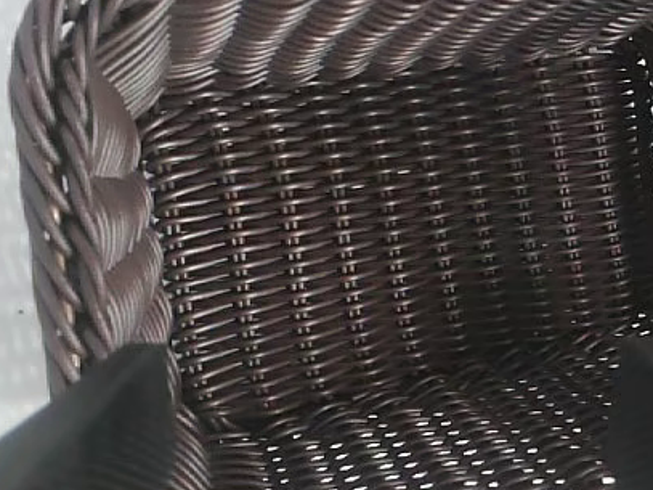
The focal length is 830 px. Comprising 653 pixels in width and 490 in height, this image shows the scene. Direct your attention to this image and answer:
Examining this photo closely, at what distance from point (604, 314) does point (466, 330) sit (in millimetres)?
69

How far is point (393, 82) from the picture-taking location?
1.054 feet

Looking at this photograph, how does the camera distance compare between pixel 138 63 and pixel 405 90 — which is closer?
pixel 138 63

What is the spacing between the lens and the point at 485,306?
0.341 meters

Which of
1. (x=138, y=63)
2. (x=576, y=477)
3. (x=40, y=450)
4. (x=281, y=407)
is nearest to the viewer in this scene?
(x=40, y=450)

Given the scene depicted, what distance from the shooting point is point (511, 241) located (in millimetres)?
342

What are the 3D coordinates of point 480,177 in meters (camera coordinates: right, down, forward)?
(0.063, -0.028, 0.336)

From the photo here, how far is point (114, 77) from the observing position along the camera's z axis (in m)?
0.222

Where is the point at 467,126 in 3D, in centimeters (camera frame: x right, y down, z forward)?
(5.7, -4.8, 33.2)

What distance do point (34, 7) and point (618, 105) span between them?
0.256 metres

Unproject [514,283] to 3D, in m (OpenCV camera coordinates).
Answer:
(0.079, 0.016, 0.344)

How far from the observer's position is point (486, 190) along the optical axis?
338 mm

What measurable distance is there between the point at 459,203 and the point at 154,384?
0.233 m

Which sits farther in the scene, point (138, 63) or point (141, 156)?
point (141, 156)

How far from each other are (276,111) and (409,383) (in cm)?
11.8

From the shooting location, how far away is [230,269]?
30.5 cm

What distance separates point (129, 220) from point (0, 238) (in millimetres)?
68

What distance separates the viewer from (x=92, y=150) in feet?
0.643

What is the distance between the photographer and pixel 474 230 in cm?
33.6

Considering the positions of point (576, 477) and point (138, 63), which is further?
point (576, 477)

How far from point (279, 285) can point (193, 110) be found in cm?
7.1

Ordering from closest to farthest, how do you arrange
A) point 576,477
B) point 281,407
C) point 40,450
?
1. point 40,450
2. point 576,477
3. point 281,407

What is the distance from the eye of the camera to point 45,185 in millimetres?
187
